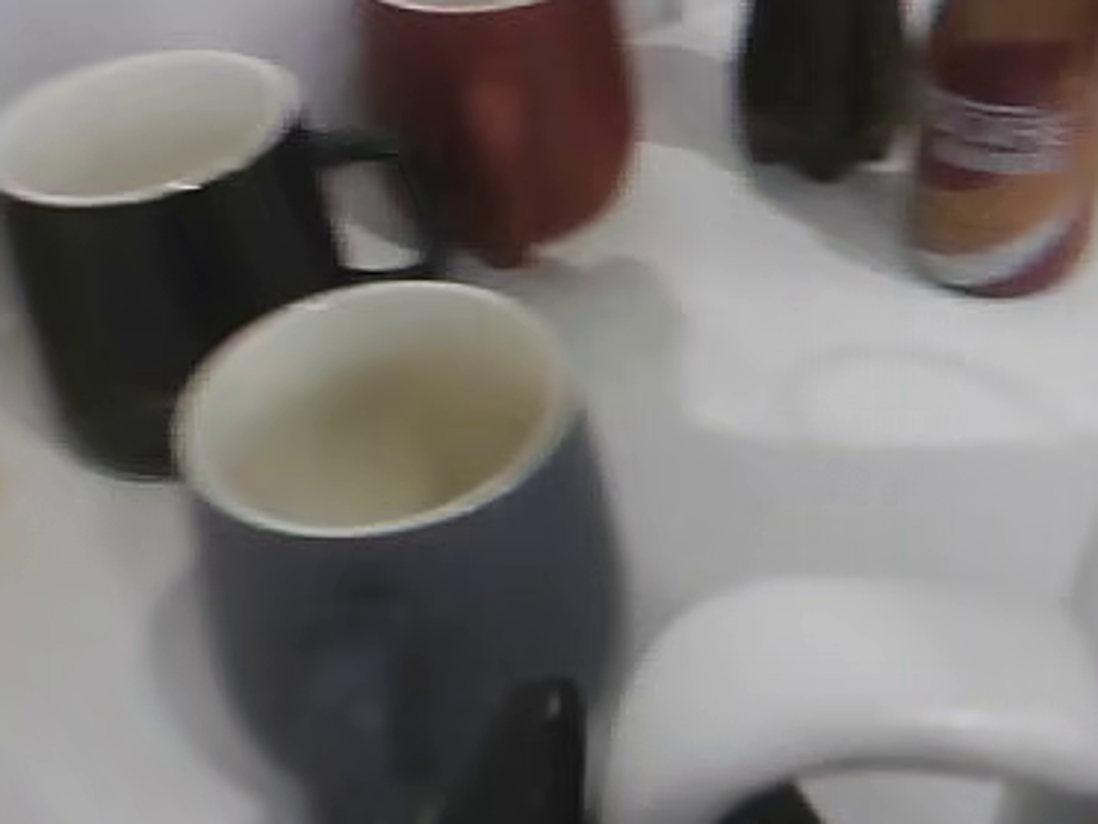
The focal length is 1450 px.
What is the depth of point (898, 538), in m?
0.359
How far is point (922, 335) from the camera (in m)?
0.422
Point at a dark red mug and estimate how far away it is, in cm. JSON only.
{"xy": [503, 75], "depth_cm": 43.0}
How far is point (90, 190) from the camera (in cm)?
39.8
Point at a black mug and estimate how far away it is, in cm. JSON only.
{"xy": [131, 264], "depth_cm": 36.2}
